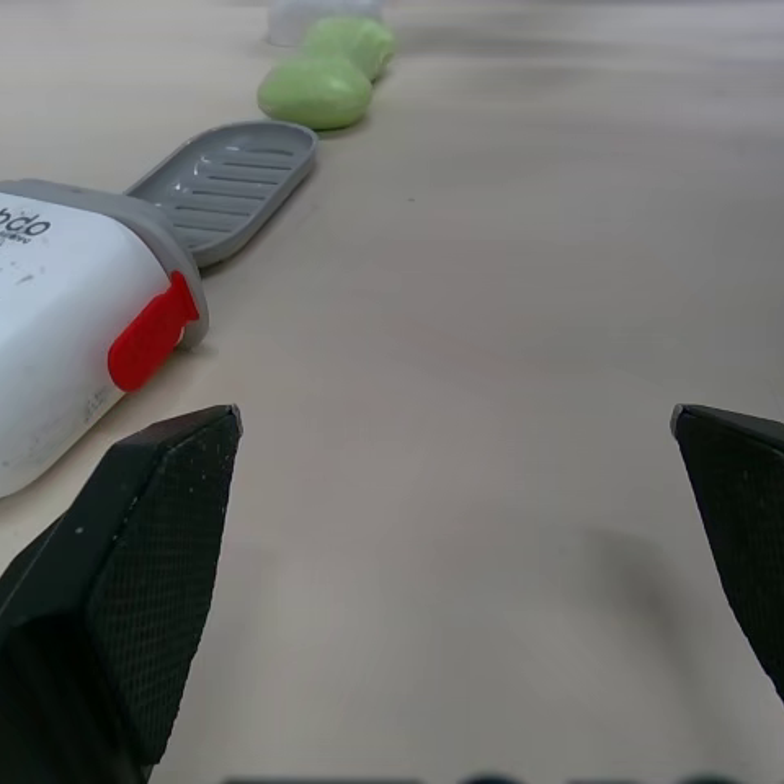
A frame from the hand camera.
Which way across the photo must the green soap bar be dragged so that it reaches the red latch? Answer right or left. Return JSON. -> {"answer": "left"}
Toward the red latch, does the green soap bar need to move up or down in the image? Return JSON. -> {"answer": "down"}
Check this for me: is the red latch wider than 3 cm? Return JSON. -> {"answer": false}
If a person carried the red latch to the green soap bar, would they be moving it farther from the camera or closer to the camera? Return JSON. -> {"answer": "farther"}
